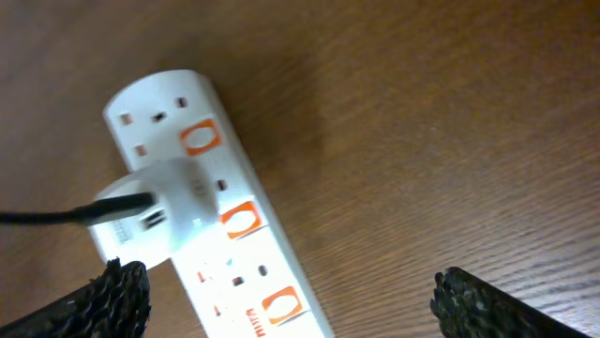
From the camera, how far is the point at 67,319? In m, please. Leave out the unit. 0.063
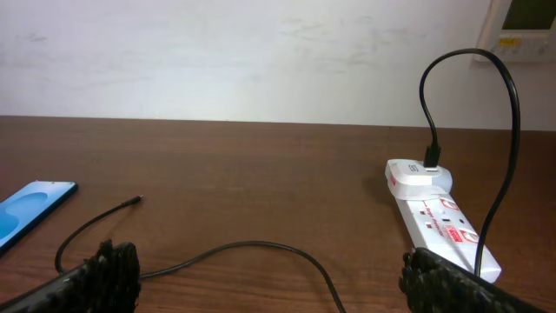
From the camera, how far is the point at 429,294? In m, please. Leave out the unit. 0.083
